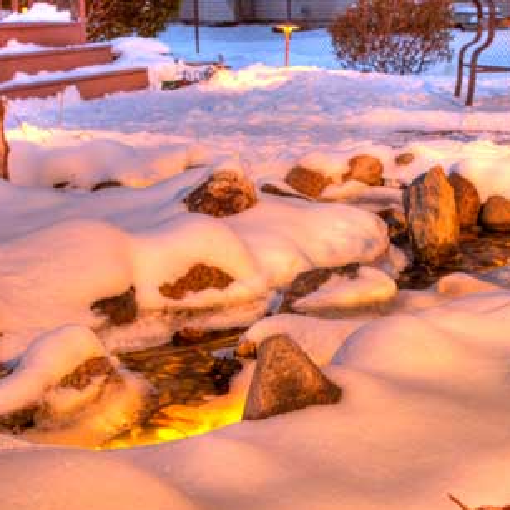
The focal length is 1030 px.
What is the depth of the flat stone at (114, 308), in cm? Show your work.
Edges: (90, 309), (135, 292)
Real size ~ 25.0 cm
Size in pixels = sqrt((135 - 90)**2 + (309 - 292)**2) = 48 px
Distance from the camera = focal length * real size / size in pixels = 1030 * 25.0 / 48 = 536.5 cm
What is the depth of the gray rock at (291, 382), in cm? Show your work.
Edges: (247, 392), (342, 392)
Real size ~ 32.9 cm
Size in pixels = 342 - 247 = 95 px
Distance from the camera = focal length * real size / size in pixels = 1030 * 32.9 / 95 = 356.7 cm
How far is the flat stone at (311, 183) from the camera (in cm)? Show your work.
Edges: (289, 170), (324, 191)
Real size ~ 30.3 cm
Size in pixels = sqrt((324 - 289)**2 + (191 - 170)**2) = 41 px
Distance from the camera = focal length * real size / size in pixels = 1030 * 30.3 / 41 = 761.2 cm
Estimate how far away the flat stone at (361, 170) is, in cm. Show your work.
Edges: (342, 179), (384, 179)
Real size ~ 31.7 cm
Size in pixels = 384 - 342 = 42 px
Distance from the camera = focal length * real size / size in pixels = 1030 * 31.7 / 42 = 777.4 cm
